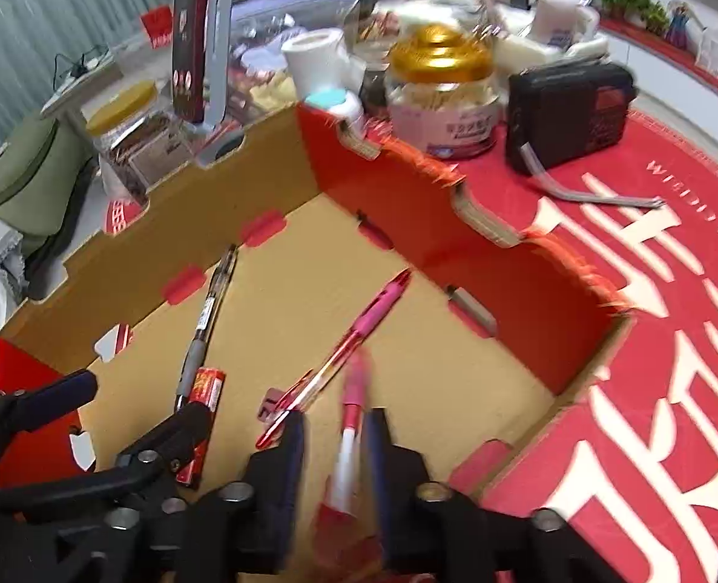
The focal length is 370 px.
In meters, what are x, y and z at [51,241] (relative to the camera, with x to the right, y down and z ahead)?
(-1.248, -0.241, 1.140)

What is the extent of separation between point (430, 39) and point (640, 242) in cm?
22.9

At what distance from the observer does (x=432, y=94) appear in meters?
0.266

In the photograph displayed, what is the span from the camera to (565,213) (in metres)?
0.257

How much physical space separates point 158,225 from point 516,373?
249 millimetres

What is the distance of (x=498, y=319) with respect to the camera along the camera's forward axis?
19.3 cm

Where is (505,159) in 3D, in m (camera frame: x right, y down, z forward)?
(0.131, -0.119, 0.300)

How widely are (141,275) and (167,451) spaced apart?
0.584 feet

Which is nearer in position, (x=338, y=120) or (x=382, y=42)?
(x=338, y=120)

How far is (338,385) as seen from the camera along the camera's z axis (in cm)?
20.6

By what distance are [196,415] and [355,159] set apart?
0.563 feet

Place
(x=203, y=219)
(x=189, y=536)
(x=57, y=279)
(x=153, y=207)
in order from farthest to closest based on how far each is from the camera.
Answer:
(x=57, y=279), (x=203, y=219), (x=153, y=207), (x=189, y=536)

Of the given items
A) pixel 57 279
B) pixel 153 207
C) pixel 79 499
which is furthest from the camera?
pixel 57 279

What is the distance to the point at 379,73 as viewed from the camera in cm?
32.2

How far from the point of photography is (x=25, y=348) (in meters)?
0.197

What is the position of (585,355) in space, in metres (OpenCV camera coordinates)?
(0.102, 0.026, 0.143)

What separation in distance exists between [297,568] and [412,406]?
10.7 cm

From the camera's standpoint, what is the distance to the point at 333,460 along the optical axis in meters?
0.181

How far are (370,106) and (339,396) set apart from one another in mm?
289

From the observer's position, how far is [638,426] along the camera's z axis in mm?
160

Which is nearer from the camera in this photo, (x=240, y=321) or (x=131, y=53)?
(x=240, y=321)

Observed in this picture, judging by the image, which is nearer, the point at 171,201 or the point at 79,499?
the point at 79,499

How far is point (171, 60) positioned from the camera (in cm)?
29.5
